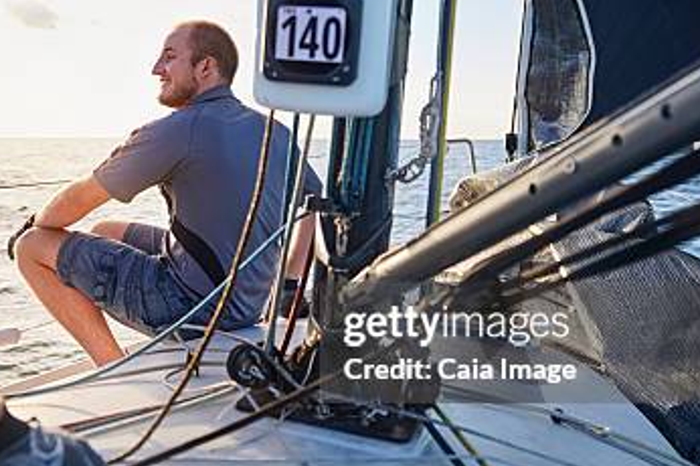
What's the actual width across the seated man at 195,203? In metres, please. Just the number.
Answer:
0.54
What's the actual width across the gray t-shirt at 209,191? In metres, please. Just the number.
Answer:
0.49
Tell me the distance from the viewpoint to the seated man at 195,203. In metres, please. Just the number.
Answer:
2.61
